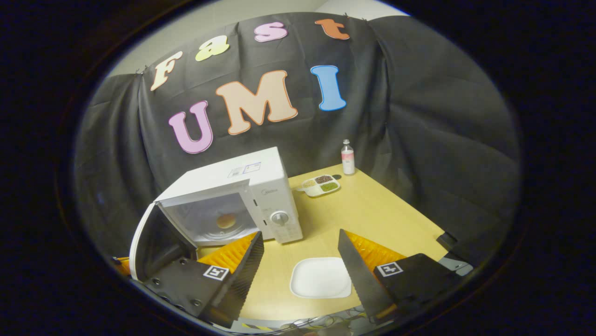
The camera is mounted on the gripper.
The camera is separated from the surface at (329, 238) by 38.4 cm.
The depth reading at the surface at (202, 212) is 50.5 cm.
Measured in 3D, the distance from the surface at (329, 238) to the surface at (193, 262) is 39.0 cm.
